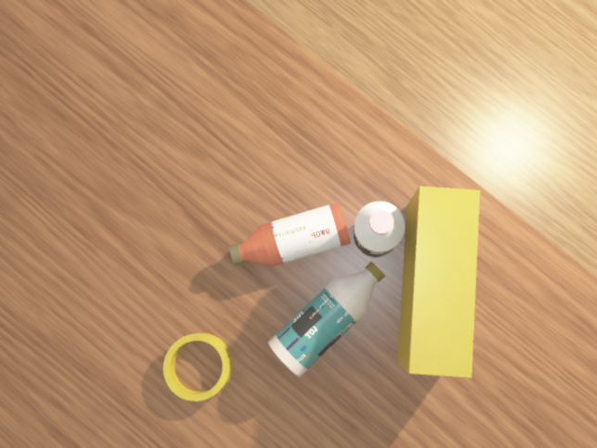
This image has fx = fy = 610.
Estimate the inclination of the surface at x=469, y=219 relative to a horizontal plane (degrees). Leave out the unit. 0
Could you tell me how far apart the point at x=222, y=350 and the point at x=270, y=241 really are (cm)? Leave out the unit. 17.6
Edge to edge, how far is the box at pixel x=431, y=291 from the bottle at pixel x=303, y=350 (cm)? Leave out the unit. 2.8
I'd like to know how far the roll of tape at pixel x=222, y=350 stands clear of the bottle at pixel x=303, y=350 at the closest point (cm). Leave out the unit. 6.4
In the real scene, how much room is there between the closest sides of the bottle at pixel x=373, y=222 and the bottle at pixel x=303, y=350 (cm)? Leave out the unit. 0.9
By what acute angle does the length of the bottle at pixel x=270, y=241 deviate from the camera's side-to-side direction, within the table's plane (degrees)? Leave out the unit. 16
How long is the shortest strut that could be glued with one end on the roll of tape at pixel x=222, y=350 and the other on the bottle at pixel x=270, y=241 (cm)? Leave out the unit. 10.9
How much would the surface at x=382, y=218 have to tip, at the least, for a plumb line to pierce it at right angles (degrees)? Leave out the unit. 0
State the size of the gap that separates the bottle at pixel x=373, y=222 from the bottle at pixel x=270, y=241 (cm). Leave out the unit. 0.7
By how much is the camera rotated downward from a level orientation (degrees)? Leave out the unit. 82
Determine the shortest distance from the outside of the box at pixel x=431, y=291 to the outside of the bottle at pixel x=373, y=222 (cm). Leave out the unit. 1.1
